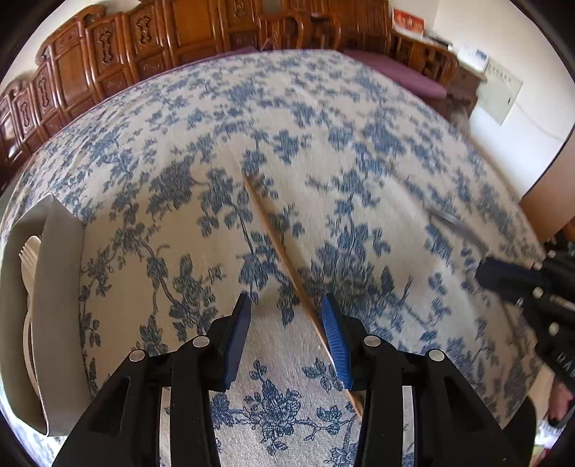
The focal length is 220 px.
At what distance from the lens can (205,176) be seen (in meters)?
0.181

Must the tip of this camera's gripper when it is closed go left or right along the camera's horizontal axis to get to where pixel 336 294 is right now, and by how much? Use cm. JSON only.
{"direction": "right", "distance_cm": 3.1}

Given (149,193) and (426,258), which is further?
(149,193)

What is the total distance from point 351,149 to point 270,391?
218 millimetres

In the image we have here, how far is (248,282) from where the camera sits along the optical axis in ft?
0.453

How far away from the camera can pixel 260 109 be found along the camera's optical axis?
0.782 ft

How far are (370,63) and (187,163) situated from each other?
37.58 inches

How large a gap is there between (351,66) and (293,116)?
318mm

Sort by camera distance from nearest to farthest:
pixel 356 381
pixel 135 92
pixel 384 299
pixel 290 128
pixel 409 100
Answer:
pixel 356 381
pixel 384 299
pixel 290 128
pixel 409 100
pixel 135 92

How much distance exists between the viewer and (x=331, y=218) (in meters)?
0.162

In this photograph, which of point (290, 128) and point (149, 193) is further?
point (290, 128)

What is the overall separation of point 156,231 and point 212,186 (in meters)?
0.060

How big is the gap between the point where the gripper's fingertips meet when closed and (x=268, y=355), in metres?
0.035

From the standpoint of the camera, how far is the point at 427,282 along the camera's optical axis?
13.8cm

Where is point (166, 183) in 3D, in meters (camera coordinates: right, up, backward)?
(-0.112, 0.057, -0.178)

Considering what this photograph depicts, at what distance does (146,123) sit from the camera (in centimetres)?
23.9

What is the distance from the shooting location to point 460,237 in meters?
0.158

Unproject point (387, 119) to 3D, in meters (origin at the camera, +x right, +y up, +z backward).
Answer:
(0.136, 0.170, -0.243)

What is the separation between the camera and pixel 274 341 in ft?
0.397

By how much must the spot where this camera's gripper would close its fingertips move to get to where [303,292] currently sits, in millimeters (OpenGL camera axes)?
(10, 5, -5)

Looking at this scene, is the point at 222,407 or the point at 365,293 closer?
the point at 222,407

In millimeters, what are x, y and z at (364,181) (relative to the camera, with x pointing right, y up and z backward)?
(68, 56, -182)

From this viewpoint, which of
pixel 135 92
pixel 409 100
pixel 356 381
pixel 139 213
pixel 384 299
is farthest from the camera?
pixel 135 92

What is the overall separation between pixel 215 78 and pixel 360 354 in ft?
1.496

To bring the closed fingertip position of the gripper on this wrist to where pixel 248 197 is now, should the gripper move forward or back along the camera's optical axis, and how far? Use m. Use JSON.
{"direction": "forward", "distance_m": 0.039}

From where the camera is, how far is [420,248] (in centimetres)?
15.2
